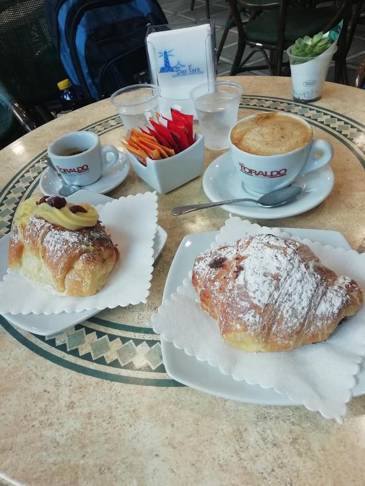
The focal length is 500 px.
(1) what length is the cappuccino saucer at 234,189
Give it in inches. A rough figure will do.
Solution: 5 inches
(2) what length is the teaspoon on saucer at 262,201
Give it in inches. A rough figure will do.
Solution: 6 inches
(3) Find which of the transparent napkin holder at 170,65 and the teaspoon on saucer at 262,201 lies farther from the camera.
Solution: the transparent napkin holder
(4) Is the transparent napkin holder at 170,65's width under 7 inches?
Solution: yes
